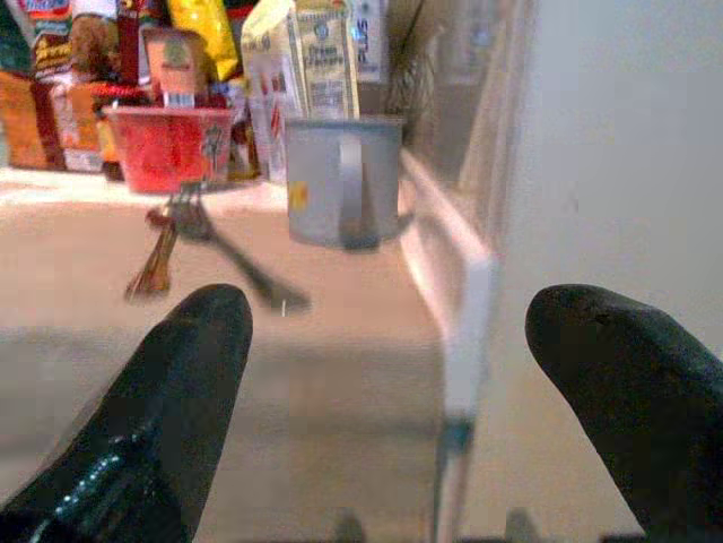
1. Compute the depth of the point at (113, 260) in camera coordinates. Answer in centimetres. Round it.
Approximately 26 centimetres.
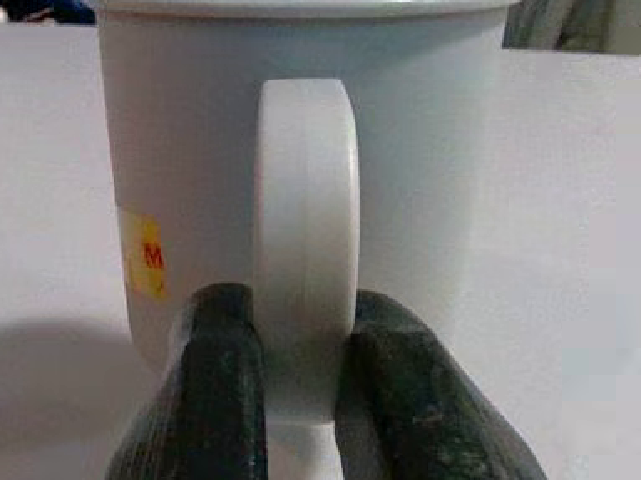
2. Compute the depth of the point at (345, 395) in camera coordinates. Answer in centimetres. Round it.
Approximately 8 centimetres.
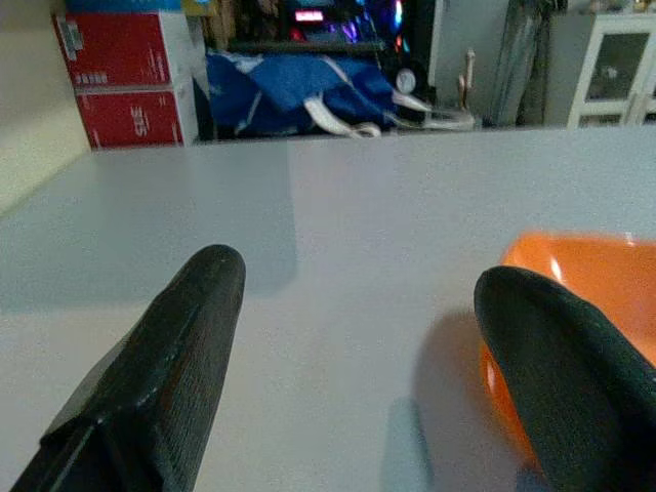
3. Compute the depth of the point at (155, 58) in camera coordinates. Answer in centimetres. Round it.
Approximately 64 centimetres.
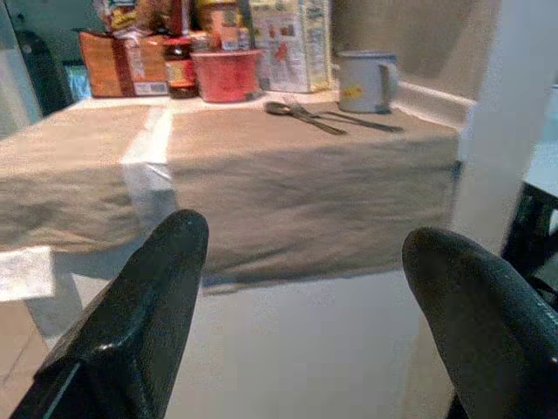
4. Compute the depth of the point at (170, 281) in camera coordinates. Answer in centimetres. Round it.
Approximately 7 centimetres.
